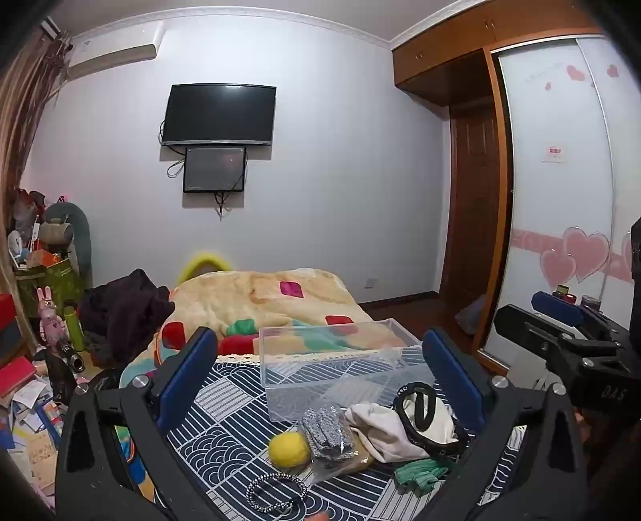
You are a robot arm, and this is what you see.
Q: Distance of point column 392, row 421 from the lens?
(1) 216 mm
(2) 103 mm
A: 1
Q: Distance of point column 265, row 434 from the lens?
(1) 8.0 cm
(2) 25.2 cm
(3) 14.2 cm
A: 2
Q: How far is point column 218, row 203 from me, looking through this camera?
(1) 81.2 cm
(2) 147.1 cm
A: 2
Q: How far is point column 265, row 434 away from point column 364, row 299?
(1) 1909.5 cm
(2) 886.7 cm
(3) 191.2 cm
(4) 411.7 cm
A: 3
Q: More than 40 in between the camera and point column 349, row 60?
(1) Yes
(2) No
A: 1
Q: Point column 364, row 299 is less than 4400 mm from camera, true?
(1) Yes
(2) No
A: 1
